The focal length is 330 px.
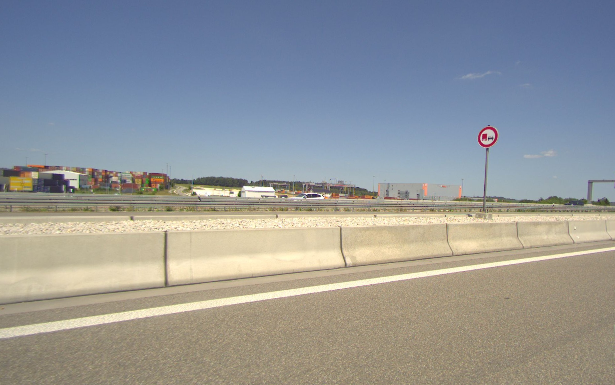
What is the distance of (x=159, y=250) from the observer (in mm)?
5334

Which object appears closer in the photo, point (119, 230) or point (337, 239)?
point (119, 230)

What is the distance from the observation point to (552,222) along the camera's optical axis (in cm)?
1189

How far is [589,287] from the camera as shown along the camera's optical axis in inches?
219

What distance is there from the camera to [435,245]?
844 cm

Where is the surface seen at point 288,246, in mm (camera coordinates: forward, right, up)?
(6493, -373, -1036)

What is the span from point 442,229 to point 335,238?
3.54 m

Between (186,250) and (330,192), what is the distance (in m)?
29.0

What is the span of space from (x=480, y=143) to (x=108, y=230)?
11.8 m

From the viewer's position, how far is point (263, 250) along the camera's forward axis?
6.19 m

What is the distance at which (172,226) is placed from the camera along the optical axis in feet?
20.4

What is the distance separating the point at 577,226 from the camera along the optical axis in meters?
12.8

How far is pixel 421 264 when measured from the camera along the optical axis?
23.4ft

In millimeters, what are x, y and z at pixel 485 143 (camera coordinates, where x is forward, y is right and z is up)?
(11638, 6427, 1700)

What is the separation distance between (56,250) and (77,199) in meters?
18.5

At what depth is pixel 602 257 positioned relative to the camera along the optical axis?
338 inches

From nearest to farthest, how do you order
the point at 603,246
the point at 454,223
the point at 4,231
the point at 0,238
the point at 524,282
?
the point at 0,238 → the point at 4,231 → the point at 524,282 → the point at 454,223 → the point at 603,246

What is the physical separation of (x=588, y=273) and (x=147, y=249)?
27.7 feet

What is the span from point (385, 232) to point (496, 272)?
243cm

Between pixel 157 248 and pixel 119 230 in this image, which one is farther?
pixel 119 230

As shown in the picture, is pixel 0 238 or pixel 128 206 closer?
pixel 0 238

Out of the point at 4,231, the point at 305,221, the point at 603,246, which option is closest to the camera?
the point at 4,231

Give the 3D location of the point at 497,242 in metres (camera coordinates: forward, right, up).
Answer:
(9.75, 5.74, -1.46)
